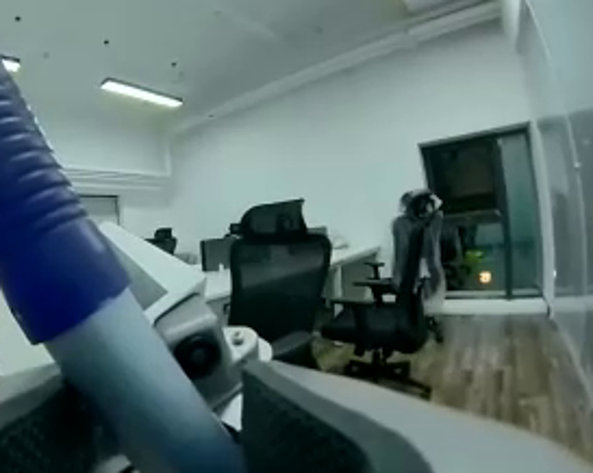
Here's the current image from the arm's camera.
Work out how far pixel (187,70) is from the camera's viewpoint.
approximately 4.56m
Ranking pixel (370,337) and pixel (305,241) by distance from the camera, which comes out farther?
pixel (370,337)
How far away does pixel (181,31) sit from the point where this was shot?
approximately 3.59m
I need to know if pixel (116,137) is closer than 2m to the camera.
no
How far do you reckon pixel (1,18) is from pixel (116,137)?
approximately 2.79m
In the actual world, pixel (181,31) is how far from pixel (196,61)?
approximately 0.77m
